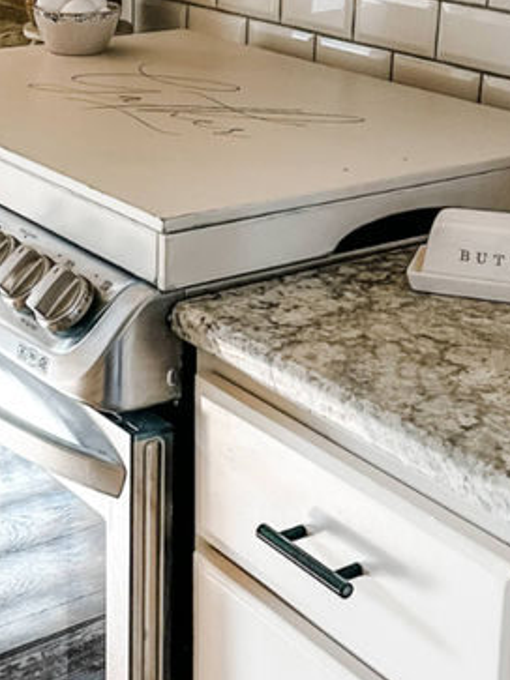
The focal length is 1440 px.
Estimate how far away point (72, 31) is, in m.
1.924
